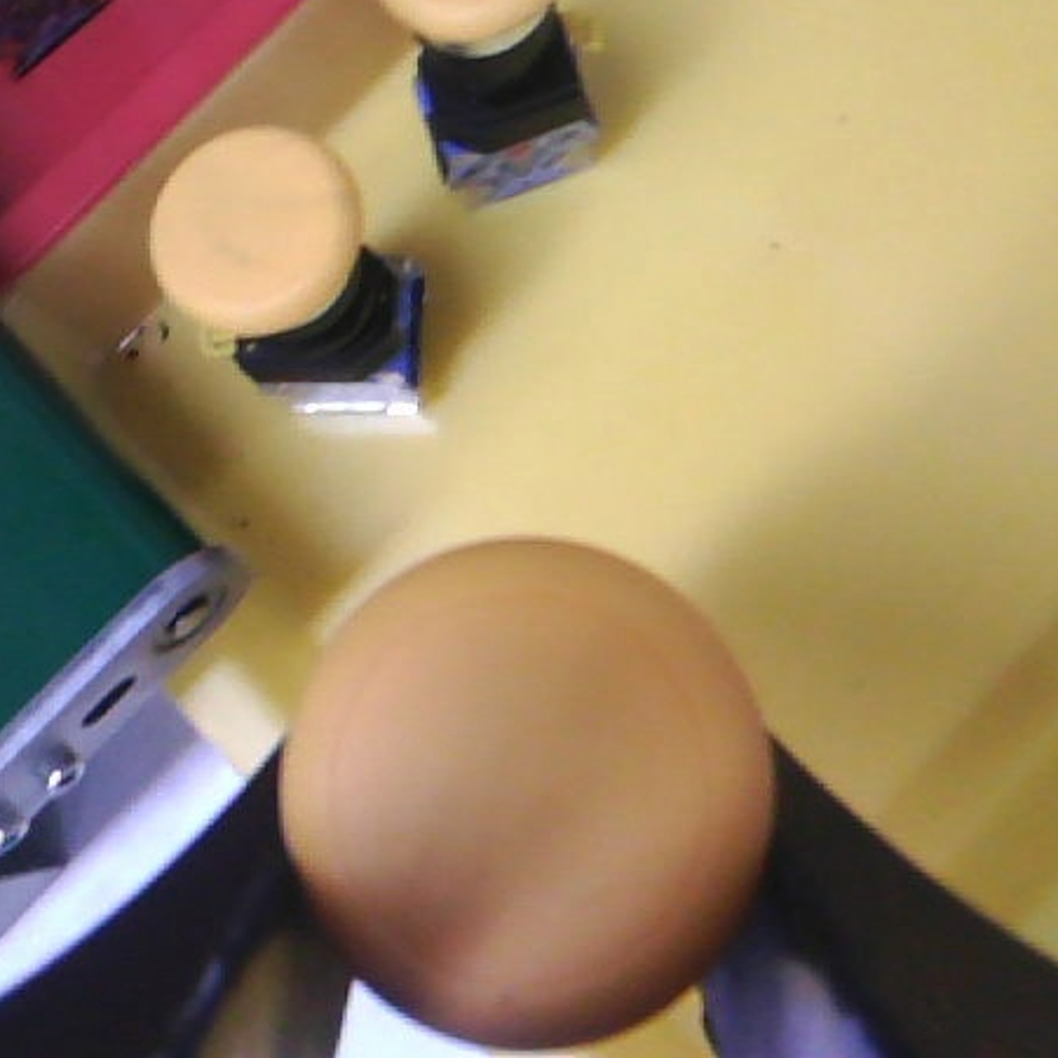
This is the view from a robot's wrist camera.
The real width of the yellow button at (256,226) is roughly 3.8 centimetres.
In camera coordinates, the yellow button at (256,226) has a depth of 20.4 centimetres.
